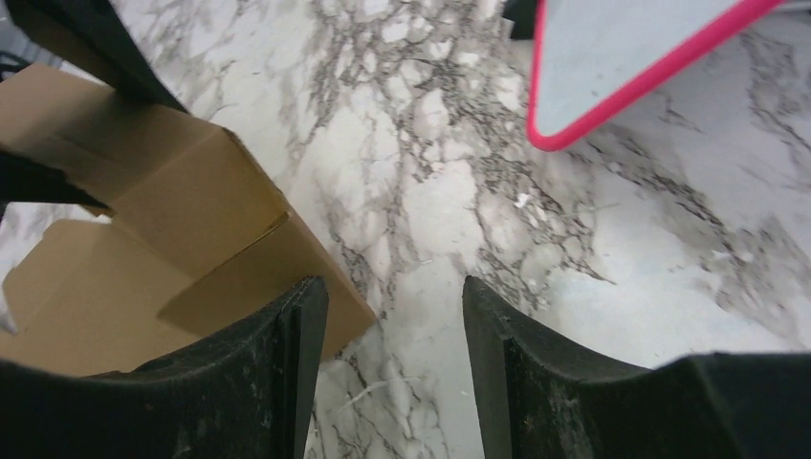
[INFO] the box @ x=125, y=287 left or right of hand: Left.
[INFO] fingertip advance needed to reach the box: 6.2 centimetres.
